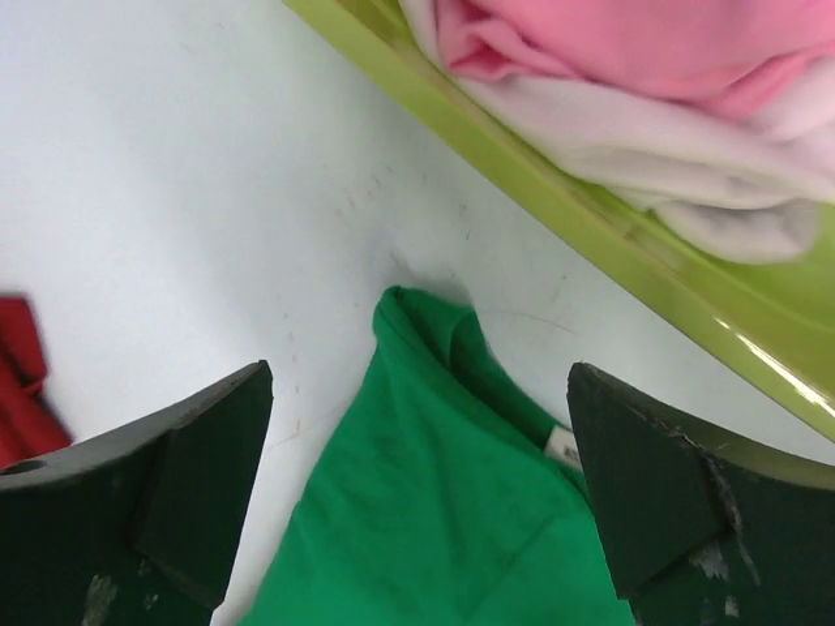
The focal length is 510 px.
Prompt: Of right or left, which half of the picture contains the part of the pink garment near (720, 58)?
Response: right

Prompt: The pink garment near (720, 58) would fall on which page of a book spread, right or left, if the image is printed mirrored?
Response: left

